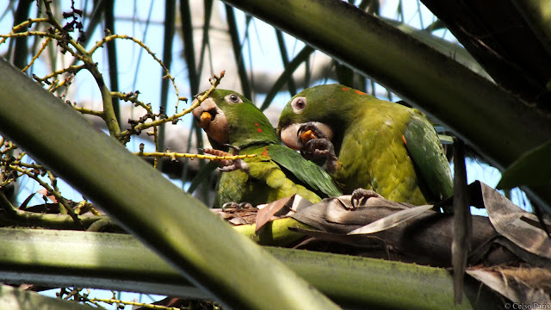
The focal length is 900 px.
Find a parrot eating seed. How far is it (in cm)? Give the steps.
Pixel: (368, 143)
Edges: (286, 105), (451, 182)
Apparent size = √((451 − 286)² + (182 − 105)²) = 182 px
Physical size ≈ 18.5 cm
Depth = focal length × physical size ÷ apparent size = 900 × 18.5 ÷ 182 = 91.5 cm
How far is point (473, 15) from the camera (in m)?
0.525
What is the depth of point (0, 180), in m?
0.640
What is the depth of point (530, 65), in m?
0.525
